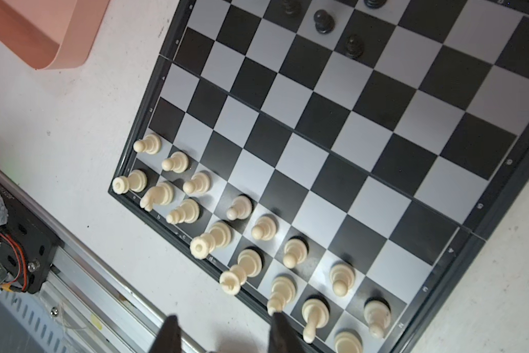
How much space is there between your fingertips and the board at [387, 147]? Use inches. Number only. 6.5
